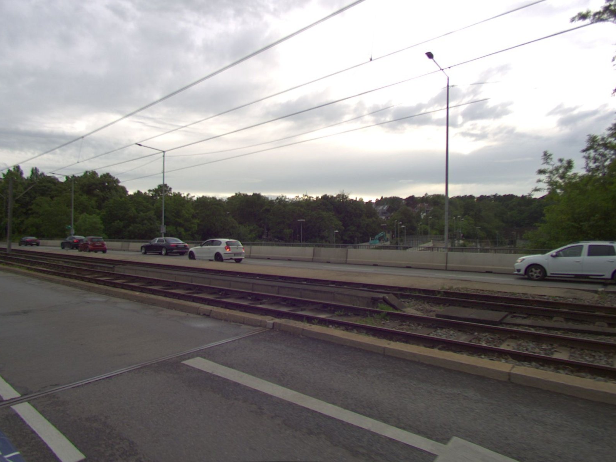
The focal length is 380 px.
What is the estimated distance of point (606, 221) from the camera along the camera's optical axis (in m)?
18.6

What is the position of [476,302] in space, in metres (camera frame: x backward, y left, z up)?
(-10.40, -4.41, -1.82)

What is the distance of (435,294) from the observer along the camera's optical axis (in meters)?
11.0

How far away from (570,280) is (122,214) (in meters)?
72.9

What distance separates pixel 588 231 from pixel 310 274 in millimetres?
12715

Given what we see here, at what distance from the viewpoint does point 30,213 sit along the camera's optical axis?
76570mm

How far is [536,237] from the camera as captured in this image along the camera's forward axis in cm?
2019

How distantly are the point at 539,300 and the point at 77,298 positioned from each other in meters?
12.5

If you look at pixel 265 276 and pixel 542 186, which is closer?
pixel 265 276

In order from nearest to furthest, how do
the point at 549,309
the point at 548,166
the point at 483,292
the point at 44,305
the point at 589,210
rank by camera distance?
1. the point at 44,305
2. the point at 549,309
3. the point at 483,292
4. the point at 589,210
5. the point at 548,166

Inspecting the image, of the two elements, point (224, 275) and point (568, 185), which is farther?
point (568, 185)

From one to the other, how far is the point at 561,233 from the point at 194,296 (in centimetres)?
1817

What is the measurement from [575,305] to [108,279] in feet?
51.3

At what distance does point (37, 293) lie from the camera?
10952mm

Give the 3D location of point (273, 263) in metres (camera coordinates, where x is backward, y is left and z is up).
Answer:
(-27.50, 2.50, -2.24)

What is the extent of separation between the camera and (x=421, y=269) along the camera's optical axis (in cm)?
2091

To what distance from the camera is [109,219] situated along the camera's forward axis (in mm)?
71702

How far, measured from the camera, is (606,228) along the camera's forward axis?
18.5 meters

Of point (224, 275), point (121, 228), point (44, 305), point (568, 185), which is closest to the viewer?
point (44, 305)

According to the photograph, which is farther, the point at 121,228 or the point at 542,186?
the point at 121,228

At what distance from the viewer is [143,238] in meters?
70.4

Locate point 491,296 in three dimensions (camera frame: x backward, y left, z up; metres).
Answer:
(-11.56, -5.31, -1.85)

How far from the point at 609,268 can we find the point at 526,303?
6818mm
